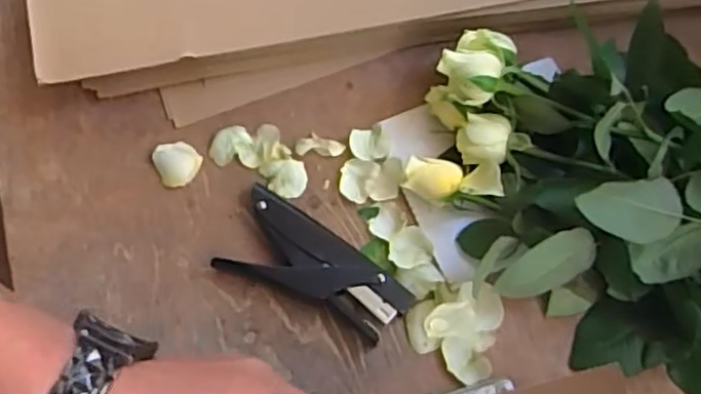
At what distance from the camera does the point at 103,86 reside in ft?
1.927

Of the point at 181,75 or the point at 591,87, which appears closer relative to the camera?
the point at 591,87

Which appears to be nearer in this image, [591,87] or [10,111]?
[591,87]

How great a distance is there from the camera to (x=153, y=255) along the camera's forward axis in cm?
55.1

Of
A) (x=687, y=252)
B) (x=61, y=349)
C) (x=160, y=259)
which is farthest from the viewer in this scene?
(x=160, y=259)

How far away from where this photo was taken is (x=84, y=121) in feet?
1.917

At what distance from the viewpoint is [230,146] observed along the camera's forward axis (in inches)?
22.55

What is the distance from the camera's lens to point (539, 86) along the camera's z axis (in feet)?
1.819

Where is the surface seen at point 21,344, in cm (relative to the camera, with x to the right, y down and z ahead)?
(-14.0, 6.2, 29.7)

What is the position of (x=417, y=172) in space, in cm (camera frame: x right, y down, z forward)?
(5.3, -1.9, 54.8)

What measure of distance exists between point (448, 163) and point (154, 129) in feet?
0.809

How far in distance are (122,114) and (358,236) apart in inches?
8.89

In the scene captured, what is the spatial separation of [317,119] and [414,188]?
107 mm

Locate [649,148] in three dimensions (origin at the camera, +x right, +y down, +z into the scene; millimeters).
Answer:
(228, -37, 525)

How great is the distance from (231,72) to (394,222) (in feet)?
0.625

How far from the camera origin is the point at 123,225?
1.832 ft

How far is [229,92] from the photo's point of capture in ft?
1.949

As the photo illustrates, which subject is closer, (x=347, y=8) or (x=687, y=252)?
(x=687, y=252)

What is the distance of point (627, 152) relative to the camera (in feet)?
1.829

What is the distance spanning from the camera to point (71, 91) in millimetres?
591

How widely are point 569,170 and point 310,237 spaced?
0.694ft

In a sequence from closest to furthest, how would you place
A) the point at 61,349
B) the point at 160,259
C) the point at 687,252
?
1. the point at 61,349
2. the point at 687,252
3. the point at 160,259

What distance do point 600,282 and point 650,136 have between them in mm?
118
